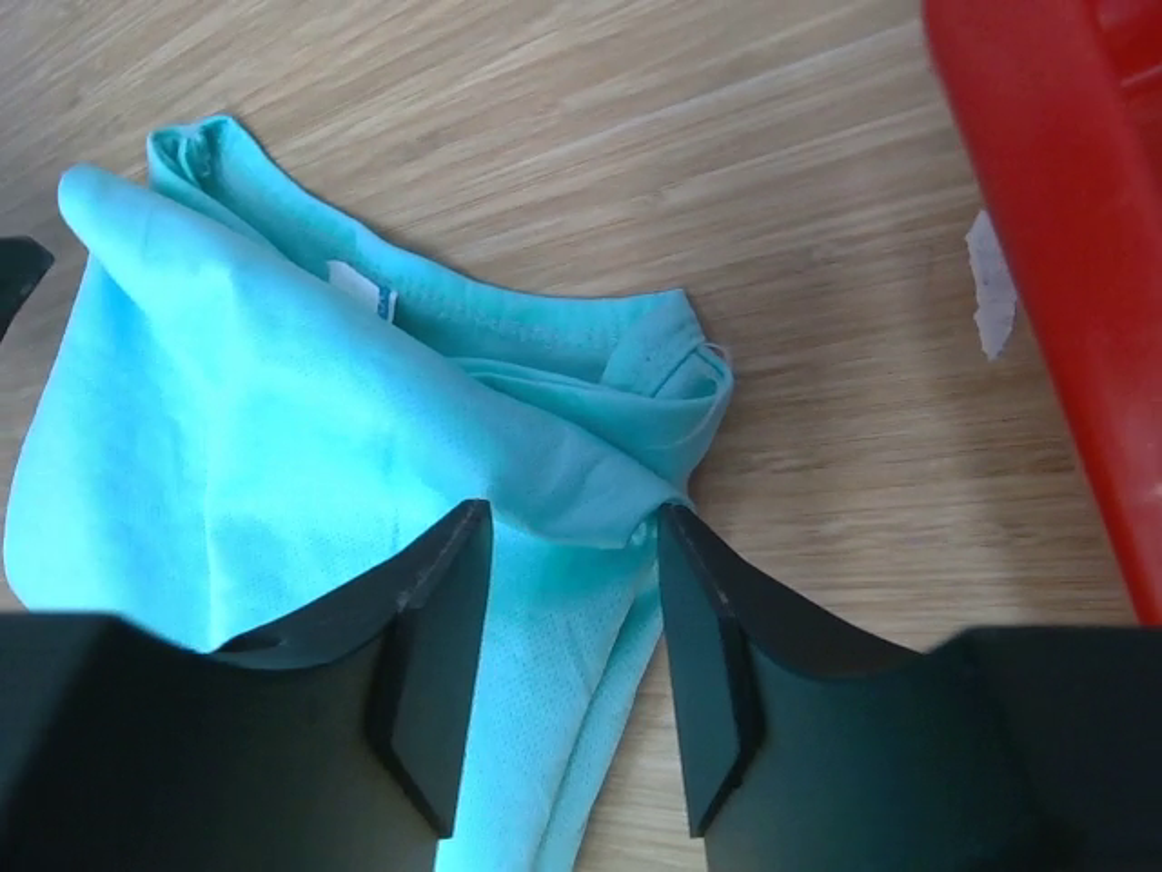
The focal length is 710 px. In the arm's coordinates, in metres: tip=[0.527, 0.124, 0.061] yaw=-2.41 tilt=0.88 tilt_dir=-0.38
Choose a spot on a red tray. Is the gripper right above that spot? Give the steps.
Red tray: pixel (1050, 80)
Where the gripper would land: (584, 515)
Error right in the image ~ 0.078 m
Error up in the image ~ 0.063 m
Image right, in the arm's axes = (cos(yaw), sin(yaw)) = (cos(-2.41), sin(-2.41)) = (-0.744, -0.668)
Image up, in the arm's axes = (-sin(yaw), cos(yaw)) = (0.668, -0.744)
Move = error right * image right + error up * image up = 0.078 * (-0.744, -0.668) + 0.063 * (0.668, -0.744) = (-0.016, -0.099) m
New position = tip + move = (0.527, 0.124) + (-0.016, -0.099) = (0.511, 0.025) m
Length of the move = sqrt((-0.016)**2 + (-0.099)**2) = 0.100 m
Lined up (within 0.02 m)? 0.100 >= 0.02, so no
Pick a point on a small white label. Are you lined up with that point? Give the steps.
Small white label: pixel (376, 298)
Where the gripper would land: (584, 515)
Error right in the image ~ -0.079 m
Error up in the image ~ 0.051 m
Image right, in the arm's axes = (cos(yaw), sin(yaw)) = (cos(-2.41), sin(-2.41)) = (-0.744, -0.668)
Image up, in the arm's axes = (-sin(yaw), cos(yaw)) = (0.668, -0.744)
Move = error right * image right + error up * image up = -0.079 * (-0.744, -0.668) + 0.051 * (0.668, -0.744) = (0.093, 0.015) m
New position = tip + move = (0.527, 0.124) + (0.093, 0.015) = (0.620, 0.139) m
Length of the move = sqrt(0.093**2 + 0.015**2) = 0.094 m
Lined up (within 0.02 m)? 0.094 >= 0.02, so no
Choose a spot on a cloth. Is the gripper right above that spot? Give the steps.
Cloth: pixel (256, 426)
Where the gripper would land: (584, 515)
Error right in the image ~ -0.101 m
Error up in the image ~ 0.015 m
Image right, in the arm's axes = (cos(yaw), sin(yaw)) = (cos(-2.41), sin(-2.41)) = (-0.744, -0.668)
Image up, in the arm's axes = (-sin(yaw), cos(yaw)) = (0.668, -0.744)
Move = error right * image right + error up * image up = -0.101 * (-0.744, -0.668) + 0.015 * (0.668, -0.744) = (0.085, 0.056) m
New position = tip + move = (0.527, 0.124) + (0.085, 0.056) = (0.612, 0.180) m
Length of the move = sqrt(0.085**2 + 0.056**2) = 0.102 m
Lined up (within 0.02 m)? 0.102 >= 0.02, so no
